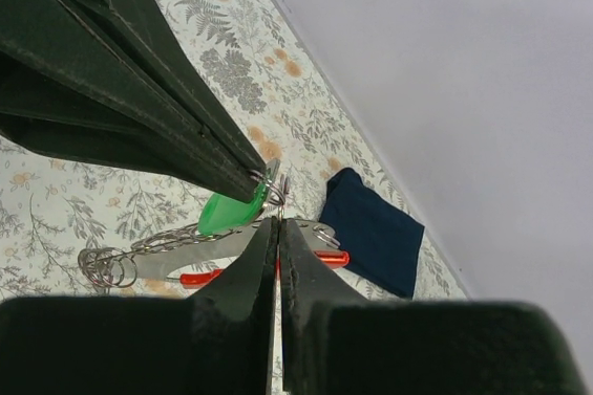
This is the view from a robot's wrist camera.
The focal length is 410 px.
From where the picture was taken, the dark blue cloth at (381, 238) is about 74.7 cm away.
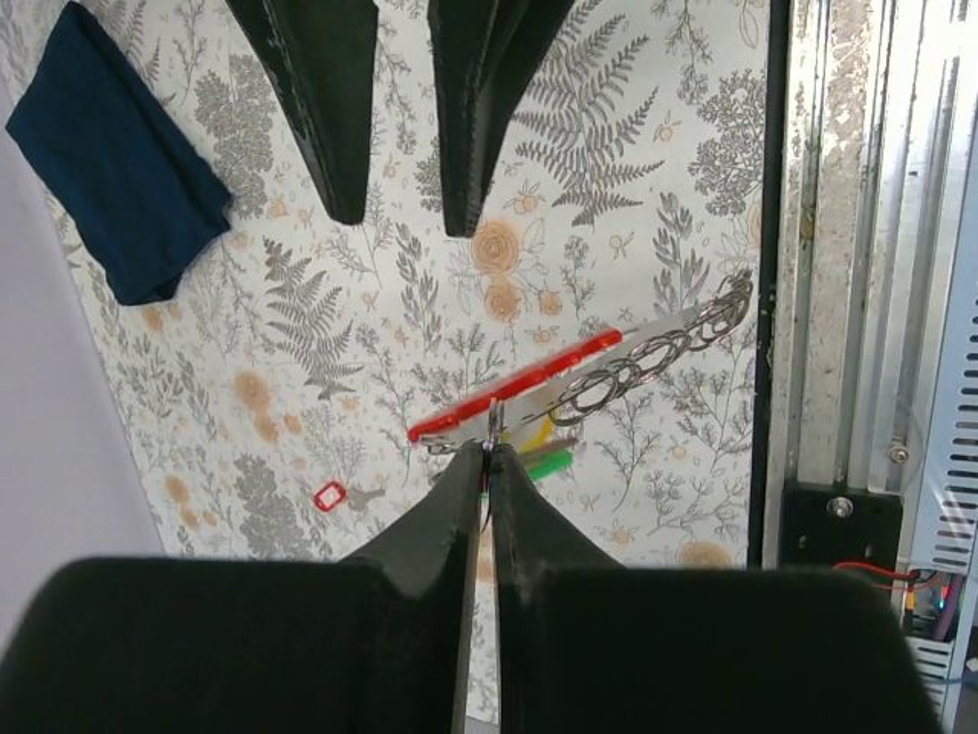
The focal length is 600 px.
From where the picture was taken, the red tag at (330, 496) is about 60.4 cm away.
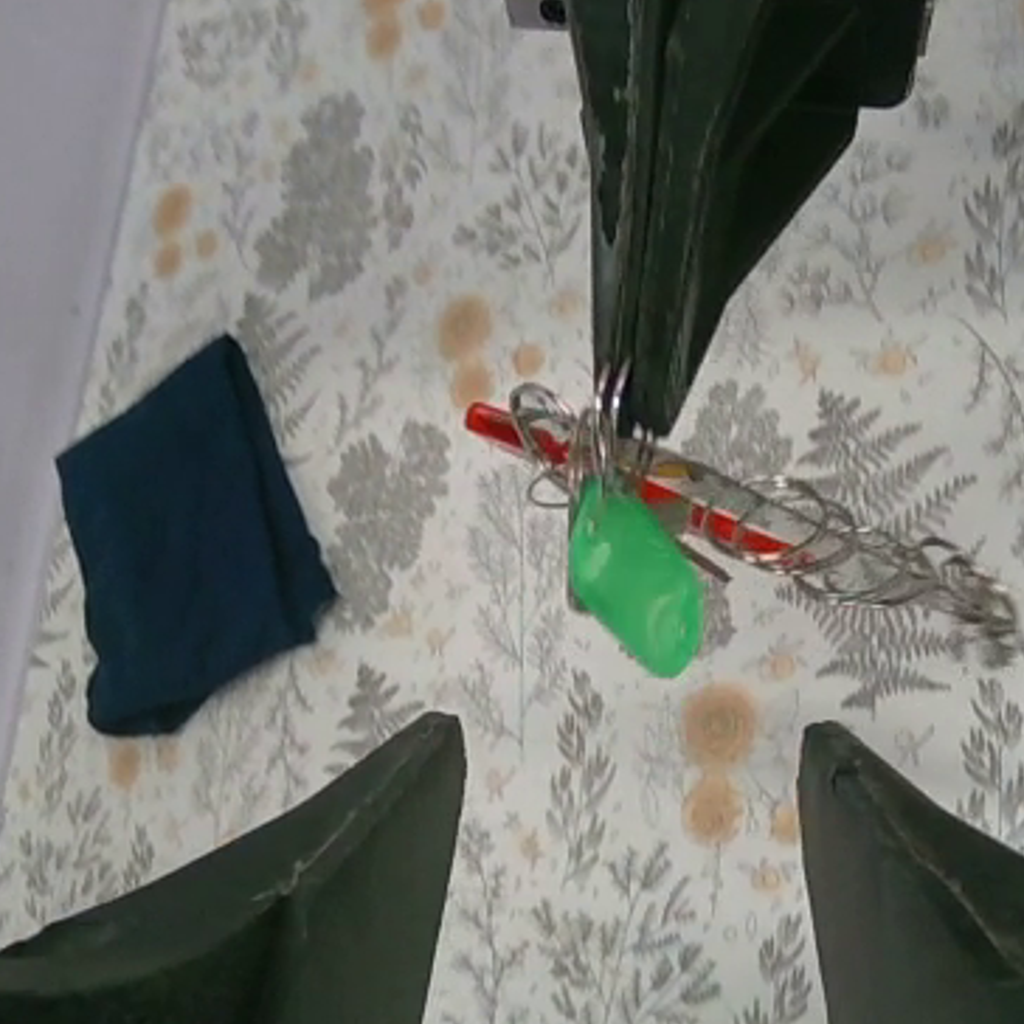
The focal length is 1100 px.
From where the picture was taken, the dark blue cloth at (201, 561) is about 66.8 cm away.
